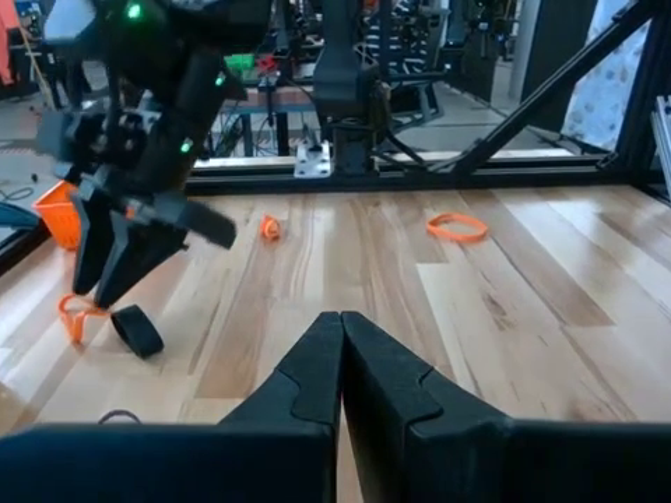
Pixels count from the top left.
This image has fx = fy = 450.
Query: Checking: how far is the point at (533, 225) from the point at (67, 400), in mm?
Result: ~471 mm
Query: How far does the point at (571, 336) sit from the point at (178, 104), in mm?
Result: ~328 mm
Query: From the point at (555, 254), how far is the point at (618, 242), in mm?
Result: ~77 mm
